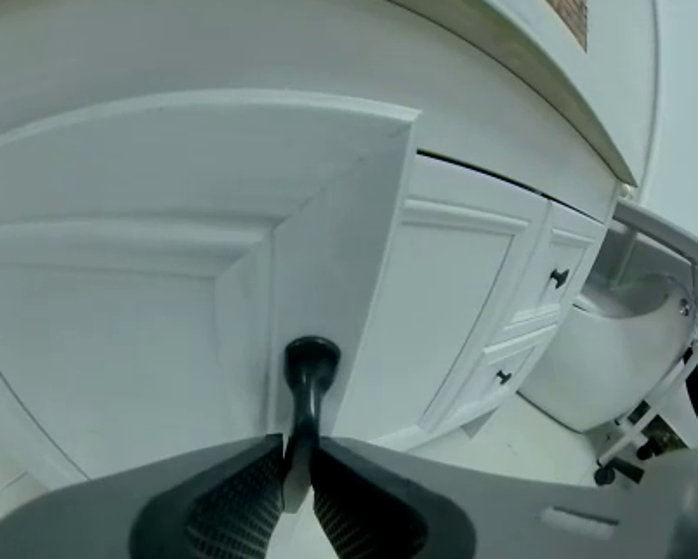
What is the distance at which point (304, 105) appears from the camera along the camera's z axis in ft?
0.44

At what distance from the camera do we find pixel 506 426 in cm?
75.9

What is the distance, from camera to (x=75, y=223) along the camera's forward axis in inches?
3.84

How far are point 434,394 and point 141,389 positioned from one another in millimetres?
395

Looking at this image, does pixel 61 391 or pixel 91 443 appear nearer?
pixel 61 391

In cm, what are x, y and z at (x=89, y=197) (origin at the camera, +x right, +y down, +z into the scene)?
(-13.4, -5.0, 9.8)

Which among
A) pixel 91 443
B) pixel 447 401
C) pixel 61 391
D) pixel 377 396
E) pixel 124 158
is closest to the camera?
pixel 124 158

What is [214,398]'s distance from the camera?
0.637ft

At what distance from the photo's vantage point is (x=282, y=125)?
0.439 ft

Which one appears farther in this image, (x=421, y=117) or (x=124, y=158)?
(x=421, y=117)

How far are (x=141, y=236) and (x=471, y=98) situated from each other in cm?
24.5

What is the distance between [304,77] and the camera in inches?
5.00

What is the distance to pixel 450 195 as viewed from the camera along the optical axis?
0.21m

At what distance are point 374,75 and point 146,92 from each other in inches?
4.93

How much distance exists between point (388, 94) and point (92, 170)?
174 millimetres

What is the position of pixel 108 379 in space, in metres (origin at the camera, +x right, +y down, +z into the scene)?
(-0.183, 0.073, 0.140)

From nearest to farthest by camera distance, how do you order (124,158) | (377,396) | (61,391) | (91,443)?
(124,158) < (61,391) < (91,443) < (377,396)

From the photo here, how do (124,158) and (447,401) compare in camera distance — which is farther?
(447,401)

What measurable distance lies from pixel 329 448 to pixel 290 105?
0.17 metres

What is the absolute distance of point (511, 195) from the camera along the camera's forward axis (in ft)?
0.82

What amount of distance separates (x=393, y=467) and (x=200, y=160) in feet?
0.53

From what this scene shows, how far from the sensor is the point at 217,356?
17.8 cm

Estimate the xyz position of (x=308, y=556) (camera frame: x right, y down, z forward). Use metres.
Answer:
(-0.055, 0.541, 0.346)
